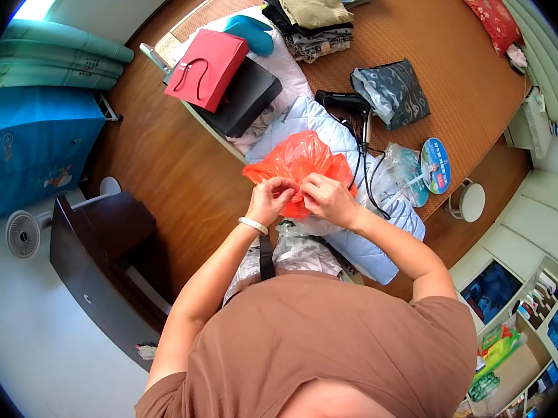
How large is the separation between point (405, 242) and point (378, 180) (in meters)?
0.32

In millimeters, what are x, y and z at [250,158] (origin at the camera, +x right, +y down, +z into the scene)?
(-91, -164, 670)

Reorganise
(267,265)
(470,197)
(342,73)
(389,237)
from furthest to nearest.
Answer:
(470,197) > (342,73) > (267,265) > (389,237)

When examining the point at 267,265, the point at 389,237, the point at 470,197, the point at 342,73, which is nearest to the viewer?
the point at 389,237

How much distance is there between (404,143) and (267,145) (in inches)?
20.99

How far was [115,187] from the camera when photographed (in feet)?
4.48

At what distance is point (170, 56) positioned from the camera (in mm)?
666

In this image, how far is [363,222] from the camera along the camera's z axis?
1.250 ft

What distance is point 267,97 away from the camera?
0.55 meters

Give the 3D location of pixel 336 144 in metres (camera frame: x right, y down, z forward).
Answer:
(0.175, -0.194, 0.610)

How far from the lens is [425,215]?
77.8 centimetres

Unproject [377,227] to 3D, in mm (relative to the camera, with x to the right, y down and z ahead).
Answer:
(186, 34, 373)

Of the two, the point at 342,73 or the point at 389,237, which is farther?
the point at 342,73

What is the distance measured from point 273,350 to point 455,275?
1661 mm

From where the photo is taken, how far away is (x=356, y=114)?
686 millimetres

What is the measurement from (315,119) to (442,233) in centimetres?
111.3

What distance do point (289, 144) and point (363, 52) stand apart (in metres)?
0.54

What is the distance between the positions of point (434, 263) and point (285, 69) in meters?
0.73

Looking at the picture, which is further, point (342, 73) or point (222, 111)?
point (342, 73)

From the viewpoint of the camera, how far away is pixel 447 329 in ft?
0.53

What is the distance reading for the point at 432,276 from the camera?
0.961ft

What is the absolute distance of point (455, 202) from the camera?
1050 millimetres

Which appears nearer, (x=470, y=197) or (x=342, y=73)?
(x=342, y=73)
